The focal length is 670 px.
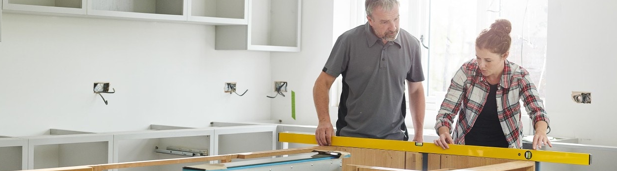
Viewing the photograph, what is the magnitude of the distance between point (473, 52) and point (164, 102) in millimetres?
1825

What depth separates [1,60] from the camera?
3.18 meters

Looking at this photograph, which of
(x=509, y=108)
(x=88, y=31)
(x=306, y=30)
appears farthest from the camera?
(x=306, y=30)

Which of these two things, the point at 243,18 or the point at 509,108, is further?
the point at 243,18

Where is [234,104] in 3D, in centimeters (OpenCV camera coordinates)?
(-47, 12, 427)

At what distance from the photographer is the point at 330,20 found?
4.19 metres

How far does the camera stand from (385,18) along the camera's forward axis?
2298 mm

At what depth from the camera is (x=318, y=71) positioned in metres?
4.24

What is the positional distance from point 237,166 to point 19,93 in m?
2.07

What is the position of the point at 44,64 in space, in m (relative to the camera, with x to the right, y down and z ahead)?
(-1.32, -0.11, 3.34)

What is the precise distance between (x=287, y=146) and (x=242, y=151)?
0.31 metres

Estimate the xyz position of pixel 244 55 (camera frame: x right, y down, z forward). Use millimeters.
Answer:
(-410, -193, 4291)

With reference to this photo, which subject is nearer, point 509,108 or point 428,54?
point 509,108

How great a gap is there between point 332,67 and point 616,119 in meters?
1.54

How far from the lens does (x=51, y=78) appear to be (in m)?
3.38

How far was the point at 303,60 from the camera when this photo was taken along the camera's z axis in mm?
4325

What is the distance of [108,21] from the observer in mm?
3588

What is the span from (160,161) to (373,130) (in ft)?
2.81

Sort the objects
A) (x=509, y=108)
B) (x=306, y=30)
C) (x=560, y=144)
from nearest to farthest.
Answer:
1. (x=509, y=108)
2. (x=560, y=144)
3. (x=306, y=30)

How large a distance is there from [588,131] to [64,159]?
259 cm

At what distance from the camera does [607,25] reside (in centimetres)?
312

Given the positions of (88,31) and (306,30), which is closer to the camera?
(88,31)

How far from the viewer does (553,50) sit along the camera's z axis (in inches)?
130
